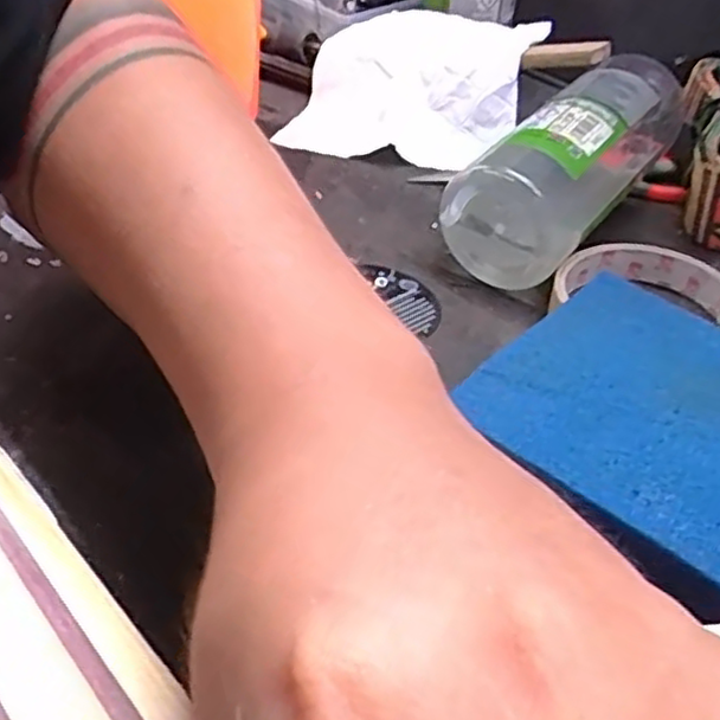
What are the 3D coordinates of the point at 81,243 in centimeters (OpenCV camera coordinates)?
(-9.5, -4.0, 26.8)

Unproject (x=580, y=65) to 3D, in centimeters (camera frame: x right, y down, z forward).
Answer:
(12.3, -16.4, 43.8)

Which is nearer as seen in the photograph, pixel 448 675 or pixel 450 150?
pixel 448 675

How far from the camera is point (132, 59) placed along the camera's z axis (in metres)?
0.267

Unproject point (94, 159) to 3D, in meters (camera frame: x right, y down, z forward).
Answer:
(-0.087, -0.066, 0.257)

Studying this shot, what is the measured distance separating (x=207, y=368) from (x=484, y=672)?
0.119 metres

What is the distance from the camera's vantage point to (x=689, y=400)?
0.246 metres

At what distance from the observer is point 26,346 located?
34.7cm

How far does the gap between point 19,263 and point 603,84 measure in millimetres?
312

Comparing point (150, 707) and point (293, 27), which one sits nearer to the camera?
point (150, 707)

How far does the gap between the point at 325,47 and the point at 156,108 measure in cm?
34.3

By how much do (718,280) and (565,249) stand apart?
0.239 feet

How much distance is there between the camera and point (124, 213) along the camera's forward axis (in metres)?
0.246

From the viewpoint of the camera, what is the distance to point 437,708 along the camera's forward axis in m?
0.097

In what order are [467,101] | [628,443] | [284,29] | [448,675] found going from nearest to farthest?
[448,675] < [628,443] < [467,101] < [284,29]

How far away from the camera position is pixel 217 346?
7.79 inches

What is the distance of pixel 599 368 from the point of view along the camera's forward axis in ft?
0.848

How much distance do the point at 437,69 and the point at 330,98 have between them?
88 mm

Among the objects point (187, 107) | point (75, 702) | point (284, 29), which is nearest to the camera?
point (75, 702)

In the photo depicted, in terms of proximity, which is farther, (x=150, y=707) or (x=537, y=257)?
(x=537, y=257)

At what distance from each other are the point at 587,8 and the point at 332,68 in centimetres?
19.1

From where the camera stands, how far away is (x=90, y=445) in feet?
1.051

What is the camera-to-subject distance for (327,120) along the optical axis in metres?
0.543
